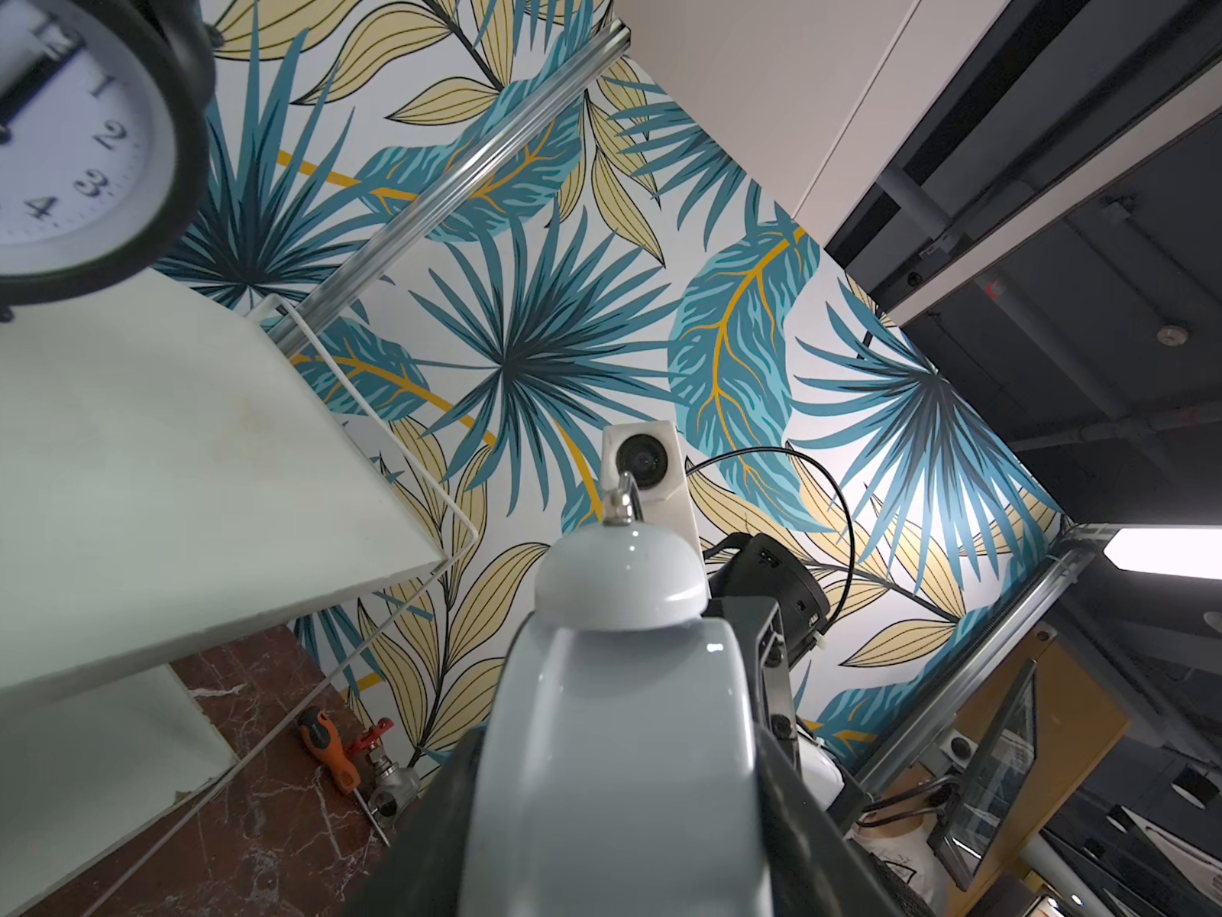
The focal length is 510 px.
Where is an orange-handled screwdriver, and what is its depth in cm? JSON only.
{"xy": [315, 727], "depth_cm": 59.0}
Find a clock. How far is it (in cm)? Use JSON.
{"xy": [40, 100], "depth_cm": 12.6}
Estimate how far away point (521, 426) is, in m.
0.780
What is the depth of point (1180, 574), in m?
0.580
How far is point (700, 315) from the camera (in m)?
0.791
